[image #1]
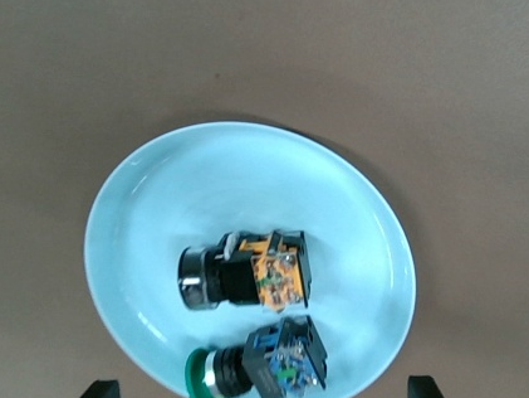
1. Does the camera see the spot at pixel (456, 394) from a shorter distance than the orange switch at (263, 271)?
no
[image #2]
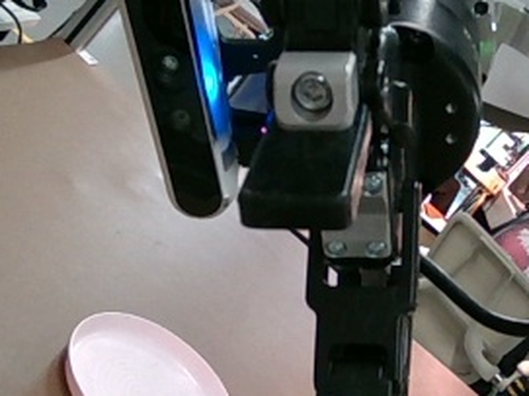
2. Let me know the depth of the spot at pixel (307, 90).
21.2 cm
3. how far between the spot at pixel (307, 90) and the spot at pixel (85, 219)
81.1 cm
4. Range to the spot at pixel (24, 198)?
93.3 cm
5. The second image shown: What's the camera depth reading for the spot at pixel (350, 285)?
32.2 cm
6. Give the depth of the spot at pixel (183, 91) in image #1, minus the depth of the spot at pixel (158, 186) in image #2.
-97.3 cm
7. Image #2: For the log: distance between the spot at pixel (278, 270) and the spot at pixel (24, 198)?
48.0 cm
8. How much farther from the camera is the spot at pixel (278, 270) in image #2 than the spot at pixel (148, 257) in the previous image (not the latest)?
99.9 cm
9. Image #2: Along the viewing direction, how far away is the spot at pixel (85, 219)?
98.8 cm
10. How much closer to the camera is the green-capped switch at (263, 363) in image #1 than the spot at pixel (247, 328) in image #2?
77.6 cm
